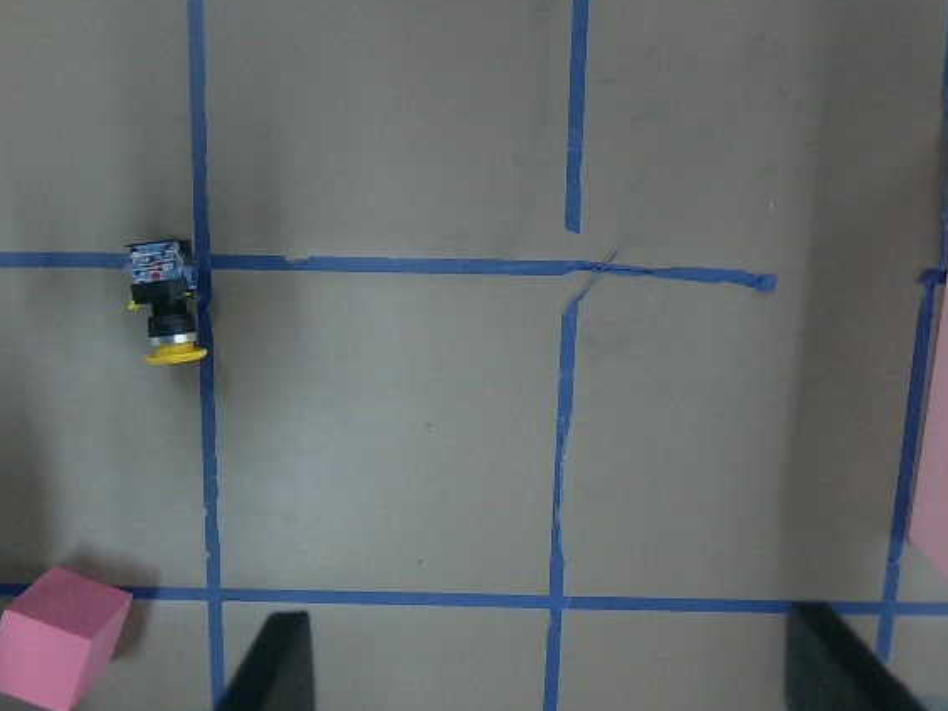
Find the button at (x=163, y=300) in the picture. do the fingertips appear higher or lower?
Lower.
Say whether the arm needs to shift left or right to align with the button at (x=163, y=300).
Left.
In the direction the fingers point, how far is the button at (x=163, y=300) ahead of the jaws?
Roughly 33.1 cm.
